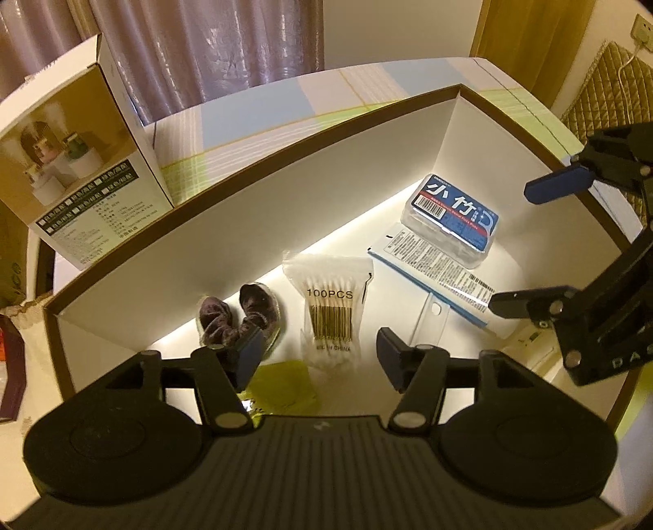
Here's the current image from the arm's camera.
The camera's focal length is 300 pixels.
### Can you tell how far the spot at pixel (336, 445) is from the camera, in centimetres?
5.3 centimetres

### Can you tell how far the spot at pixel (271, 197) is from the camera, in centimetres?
18.3 centimetres

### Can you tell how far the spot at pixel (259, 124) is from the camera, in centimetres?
34.8 centimetres

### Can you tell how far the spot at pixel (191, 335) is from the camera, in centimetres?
22.7 centimetres

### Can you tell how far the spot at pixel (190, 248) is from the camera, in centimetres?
17.1 centimetres

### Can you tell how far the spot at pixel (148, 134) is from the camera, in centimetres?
35.2 centimetres

